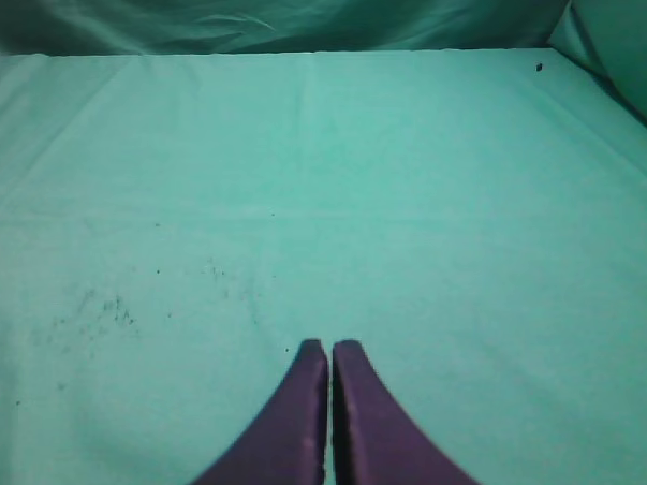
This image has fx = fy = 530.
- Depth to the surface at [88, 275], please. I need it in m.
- ~0.360 m
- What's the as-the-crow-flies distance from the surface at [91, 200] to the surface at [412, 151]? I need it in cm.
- ~27.3 cm
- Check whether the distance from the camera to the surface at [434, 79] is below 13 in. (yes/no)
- no
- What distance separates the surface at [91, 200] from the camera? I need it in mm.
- ~429 mm
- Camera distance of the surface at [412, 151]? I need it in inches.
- ~18.3 in
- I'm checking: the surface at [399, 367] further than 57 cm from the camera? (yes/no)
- no
